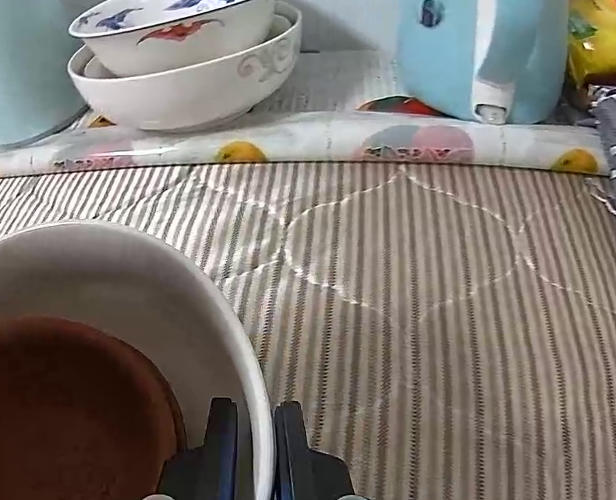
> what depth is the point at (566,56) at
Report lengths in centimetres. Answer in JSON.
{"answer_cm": 33.6}
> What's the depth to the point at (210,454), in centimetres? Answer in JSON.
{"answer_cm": 8.6}
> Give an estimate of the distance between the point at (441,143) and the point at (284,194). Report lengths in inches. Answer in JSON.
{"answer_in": 4.5}
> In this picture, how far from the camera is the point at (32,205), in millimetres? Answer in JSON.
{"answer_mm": 344}
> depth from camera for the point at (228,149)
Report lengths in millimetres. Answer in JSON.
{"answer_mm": 337}
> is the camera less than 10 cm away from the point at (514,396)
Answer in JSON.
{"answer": false}
